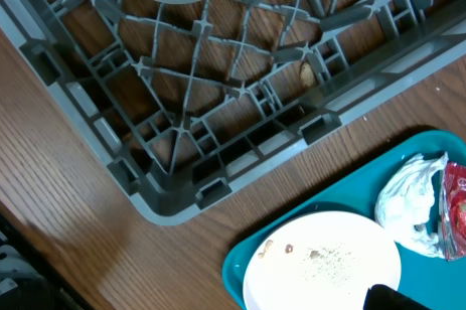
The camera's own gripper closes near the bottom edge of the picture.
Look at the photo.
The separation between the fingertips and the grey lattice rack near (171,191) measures 20.5 cm.
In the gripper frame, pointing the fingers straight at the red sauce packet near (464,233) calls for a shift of 29.6 cm right and 14.5 cm down.
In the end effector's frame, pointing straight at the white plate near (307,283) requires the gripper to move down.
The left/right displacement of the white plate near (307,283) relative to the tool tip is 12.0 cm right.
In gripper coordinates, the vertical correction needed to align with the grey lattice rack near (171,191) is 6.6 cm down.
